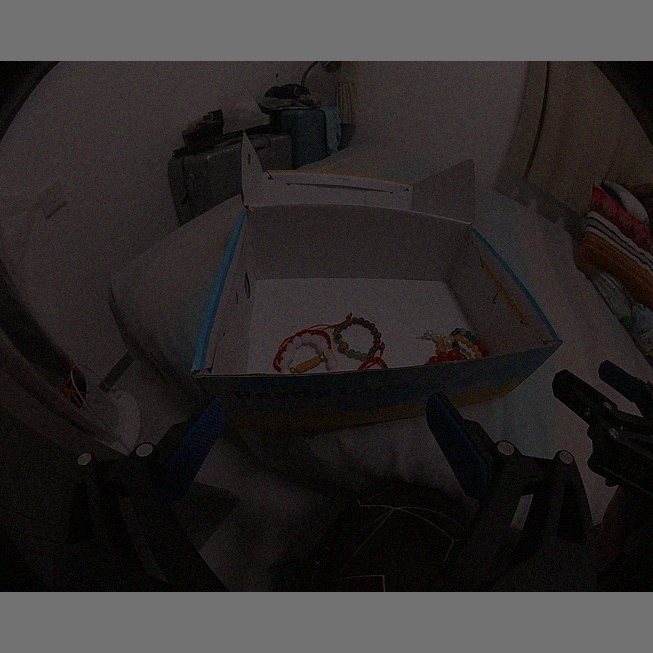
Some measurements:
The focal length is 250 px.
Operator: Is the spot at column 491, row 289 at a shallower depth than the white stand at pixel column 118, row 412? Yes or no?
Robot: yes
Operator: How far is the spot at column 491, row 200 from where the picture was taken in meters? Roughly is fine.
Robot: 0.83 m
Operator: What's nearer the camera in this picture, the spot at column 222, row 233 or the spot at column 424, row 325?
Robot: the spot at column 424, row 325
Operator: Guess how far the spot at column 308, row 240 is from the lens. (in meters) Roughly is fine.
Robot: 0.33 m
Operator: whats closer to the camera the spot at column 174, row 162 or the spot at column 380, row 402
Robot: the spot at column 380, row 402
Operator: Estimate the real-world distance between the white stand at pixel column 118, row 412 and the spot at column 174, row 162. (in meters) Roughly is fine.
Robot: 0.91 m
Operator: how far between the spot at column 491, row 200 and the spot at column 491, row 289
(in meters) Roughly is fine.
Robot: 0.91 m
